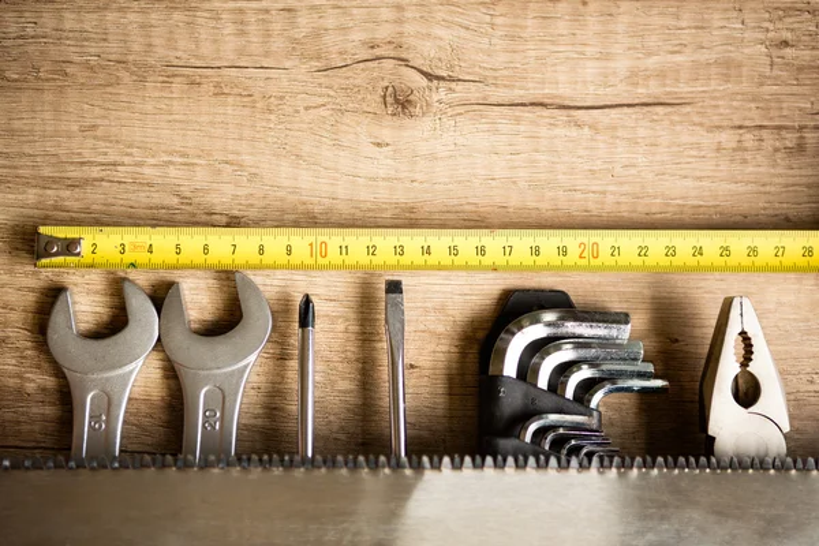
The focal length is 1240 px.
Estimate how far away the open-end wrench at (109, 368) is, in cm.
44.2
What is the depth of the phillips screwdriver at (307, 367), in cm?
43.7
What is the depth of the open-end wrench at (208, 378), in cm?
44.1
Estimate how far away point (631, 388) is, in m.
0.446
